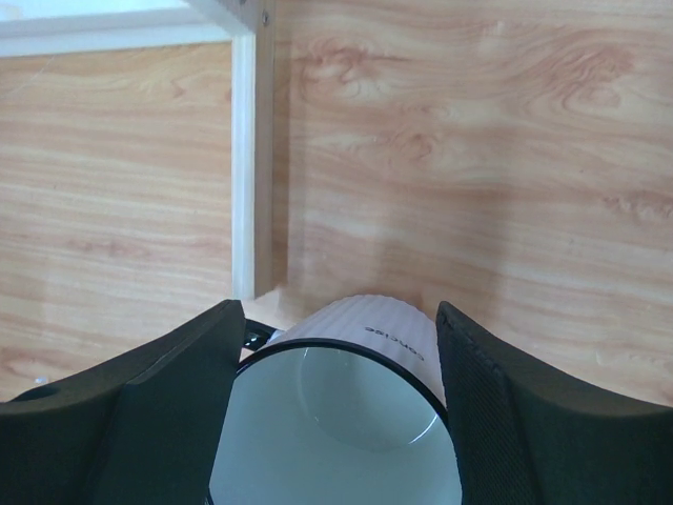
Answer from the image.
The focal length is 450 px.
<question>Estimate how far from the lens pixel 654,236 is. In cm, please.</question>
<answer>~19.7 centimeters</answer>
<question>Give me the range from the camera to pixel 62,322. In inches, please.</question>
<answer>~10.9 inches</answer>
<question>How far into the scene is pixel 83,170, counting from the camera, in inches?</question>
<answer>~10.4 inches</answer>
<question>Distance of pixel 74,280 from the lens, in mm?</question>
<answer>~273 millimeters</answer>
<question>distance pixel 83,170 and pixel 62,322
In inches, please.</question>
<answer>~3.6 inches</answer>
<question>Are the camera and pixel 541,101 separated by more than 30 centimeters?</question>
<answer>no</answer>
